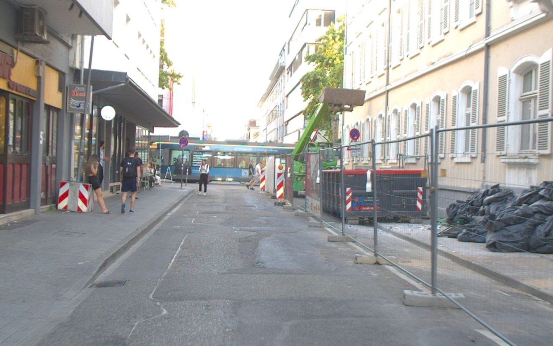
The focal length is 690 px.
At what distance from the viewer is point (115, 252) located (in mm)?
11549

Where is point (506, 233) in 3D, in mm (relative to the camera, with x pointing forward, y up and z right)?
(13838, -1146, 4551)

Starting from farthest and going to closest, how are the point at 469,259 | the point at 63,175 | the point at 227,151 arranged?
the point at 227,151, the point at 63,175, the point at 469,259

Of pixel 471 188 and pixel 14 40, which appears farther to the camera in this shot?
pixel 471 188

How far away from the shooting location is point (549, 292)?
973cm

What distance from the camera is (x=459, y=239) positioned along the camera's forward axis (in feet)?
51.6

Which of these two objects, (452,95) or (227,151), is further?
(227,151)

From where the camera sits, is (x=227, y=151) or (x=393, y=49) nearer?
(x=393, y=49)

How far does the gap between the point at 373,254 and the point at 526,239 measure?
153 inches

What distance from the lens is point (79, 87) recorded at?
1903 cm

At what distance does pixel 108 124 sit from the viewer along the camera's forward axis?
2633cm

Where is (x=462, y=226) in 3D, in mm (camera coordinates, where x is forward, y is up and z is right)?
(16680, -1217, 4467)

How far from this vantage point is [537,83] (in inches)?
649

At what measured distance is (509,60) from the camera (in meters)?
17.7

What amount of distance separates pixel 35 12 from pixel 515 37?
37.6 ft

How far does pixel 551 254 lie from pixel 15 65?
444 inches

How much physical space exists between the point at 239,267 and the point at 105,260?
209cm

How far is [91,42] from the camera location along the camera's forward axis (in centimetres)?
2098

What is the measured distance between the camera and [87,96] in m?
18.8

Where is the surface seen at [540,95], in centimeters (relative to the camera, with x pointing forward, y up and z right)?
(1585, 167, 598)

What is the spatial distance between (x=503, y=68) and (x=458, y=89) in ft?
11.9

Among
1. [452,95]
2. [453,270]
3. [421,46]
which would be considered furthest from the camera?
[421,46]

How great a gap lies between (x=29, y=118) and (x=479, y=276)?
10.9 metres
